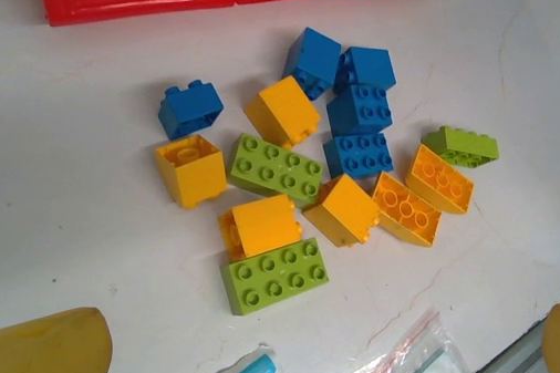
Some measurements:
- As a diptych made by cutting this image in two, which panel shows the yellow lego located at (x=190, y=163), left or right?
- Left.
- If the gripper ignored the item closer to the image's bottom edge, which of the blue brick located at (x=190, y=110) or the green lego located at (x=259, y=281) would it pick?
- The blue brick.
